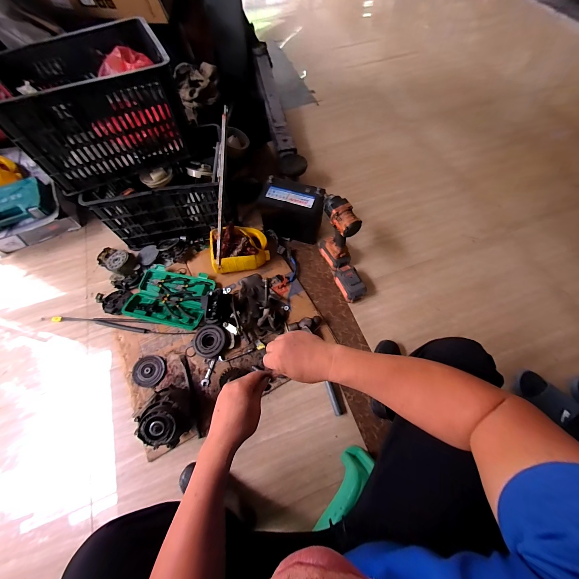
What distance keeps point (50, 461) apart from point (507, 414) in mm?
1402

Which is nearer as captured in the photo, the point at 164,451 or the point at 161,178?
the point at 164,451

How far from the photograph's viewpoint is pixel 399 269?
3.432 feet

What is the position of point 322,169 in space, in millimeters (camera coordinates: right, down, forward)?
(166, -600, 1285)

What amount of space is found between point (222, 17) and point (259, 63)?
0.837ft

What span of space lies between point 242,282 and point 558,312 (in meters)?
1.180

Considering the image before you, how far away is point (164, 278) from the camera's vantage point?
103.9cm

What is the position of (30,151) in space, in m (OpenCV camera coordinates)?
(-0.767, -0.407, 0.759)

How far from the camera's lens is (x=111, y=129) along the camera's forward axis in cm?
80.8

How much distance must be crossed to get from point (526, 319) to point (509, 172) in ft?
2.745

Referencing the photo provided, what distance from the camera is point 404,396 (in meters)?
0.350

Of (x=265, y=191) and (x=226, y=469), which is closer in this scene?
(x=226, y=469)

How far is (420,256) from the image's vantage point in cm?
104.9

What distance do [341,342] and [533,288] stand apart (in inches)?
31.26

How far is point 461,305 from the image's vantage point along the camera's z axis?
38.57 inches

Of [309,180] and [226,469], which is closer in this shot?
[226,469]

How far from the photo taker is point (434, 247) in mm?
1075

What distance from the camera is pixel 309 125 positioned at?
1465 millimetres

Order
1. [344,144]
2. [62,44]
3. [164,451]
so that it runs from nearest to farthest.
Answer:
[164,451] → [62,44] → [344,144]

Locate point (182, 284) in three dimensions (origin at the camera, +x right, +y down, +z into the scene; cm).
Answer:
(-42.5, -1.8, 101.9)

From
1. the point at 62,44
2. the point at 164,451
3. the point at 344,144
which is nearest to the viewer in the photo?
the point at 164,451

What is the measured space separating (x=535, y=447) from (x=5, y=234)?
5.397 feet

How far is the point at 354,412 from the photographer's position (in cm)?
85.4
